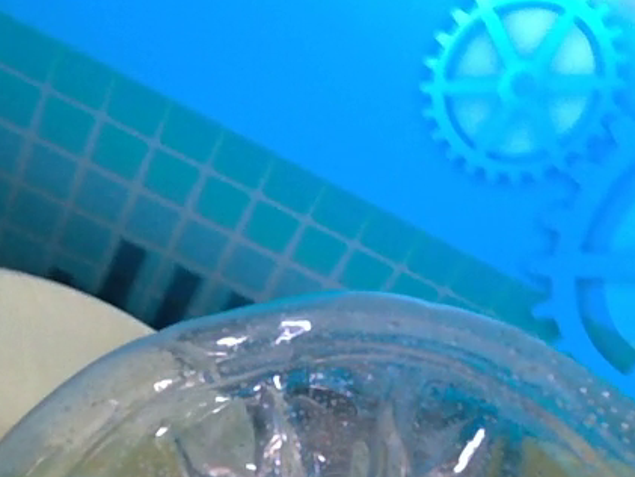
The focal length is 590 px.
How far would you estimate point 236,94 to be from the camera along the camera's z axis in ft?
1.242

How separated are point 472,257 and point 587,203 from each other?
8.4 centimetres

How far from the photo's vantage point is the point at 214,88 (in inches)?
14.87

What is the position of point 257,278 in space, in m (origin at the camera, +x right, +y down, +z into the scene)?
(-0.043, 0.029, 0.425)

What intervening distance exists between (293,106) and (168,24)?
91 millimetres

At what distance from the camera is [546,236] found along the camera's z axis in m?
0.402

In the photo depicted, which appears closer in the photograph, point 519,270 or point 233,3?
point 233,3

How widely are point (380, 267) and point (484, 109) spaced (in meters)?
0.128

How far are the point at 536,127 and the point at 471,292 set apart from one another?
122mm

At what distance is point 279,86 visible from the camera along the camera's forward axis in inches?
14.78

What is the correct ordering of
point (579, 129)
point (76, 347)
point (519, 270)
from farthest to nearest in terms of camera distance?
point (519, 270) → point (579, 129) → point (76, 347)

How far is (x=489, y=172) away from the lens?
1.275ft

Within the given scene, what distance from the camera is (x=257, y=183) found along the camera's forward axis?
399 millimetres

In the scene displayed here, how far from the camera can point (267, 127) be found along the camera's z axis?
0.385m

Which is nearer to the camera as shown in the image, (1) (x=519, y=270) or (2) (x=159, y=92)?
(2) (x=159, y=92)

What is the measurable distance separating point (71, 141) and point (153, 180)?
58 mm

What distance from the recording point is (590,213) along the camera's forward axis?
39.5 centimetres

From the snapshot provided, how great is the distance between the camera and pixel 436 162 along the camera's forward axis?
388mm

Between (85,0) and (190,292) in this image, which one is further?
(190,292)

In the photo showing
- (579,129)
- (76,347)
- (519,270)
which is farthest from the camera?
(519,270)

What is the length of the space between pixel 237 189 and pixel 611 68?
0.822ft

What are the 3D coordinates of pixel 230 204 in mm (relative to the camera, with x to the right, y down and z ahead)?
(-60, -23, 406)

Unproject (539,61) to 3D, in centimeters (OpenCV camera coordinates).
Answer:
(13.7, -10.9, 36.2)
